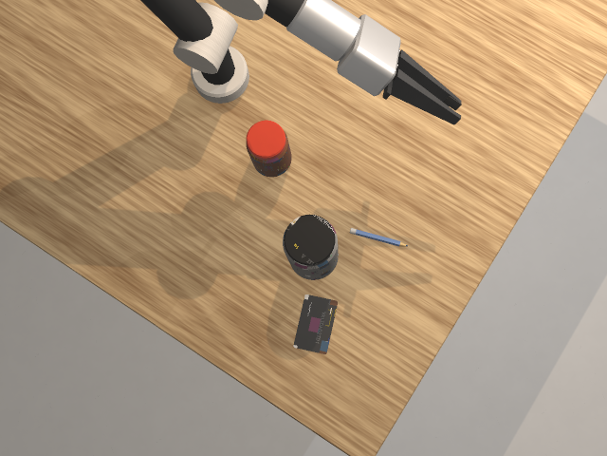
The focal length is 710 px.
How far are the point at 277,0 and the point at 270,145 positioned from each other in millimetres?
268

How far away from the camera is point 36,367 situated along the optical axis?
1.989 metres

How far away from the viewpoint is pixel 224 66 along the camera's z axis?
44.50 inches

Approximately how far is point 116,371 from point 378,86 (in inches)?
53.55

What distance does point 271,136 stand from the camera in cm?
108.6

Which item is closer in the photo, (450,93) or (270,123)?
(450,93)

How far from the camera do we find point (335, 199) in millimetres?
1168

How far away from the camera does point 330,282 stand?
44.90 inches

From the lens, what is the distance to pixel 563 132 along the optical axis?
1.169 meters

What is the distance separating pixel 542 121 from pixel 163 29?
0.666m

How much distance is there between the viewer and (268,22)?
4.063ft

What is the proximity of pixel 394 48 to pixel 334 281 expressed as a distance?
0.394 metres

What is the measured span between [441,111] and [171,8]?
392mm

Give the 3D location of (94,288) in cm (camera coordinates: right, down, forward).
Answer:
(-58.6, 16.9, 202.5)

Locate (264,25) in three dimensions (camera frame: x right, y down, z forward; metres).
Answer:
(-0.068, -0.350, 1.238)

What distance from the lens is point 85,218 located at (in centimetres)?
118.5

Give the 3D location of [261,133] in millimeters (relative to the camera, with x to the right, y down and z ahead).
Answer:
(-64, -144, 1088)

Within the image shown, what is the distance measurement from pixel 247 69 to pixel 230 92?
0.048 m

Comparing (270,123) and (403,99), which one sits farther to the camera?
(270,123)

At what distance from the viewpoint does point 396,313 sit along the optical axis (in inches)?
44.27
